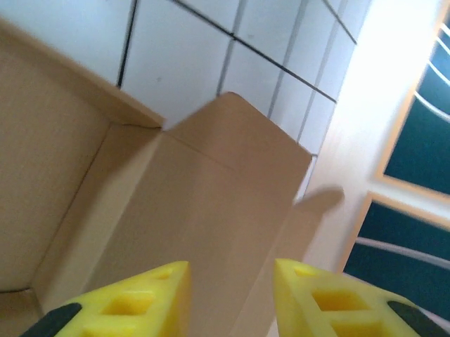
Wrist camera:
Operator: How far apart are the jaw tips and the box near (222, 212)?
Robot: Approximately 111 millimeters
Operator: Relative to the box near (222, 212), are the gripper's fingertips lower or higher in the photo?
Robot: Lower
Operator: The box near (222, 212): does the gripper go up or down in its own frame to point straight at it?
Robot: Down
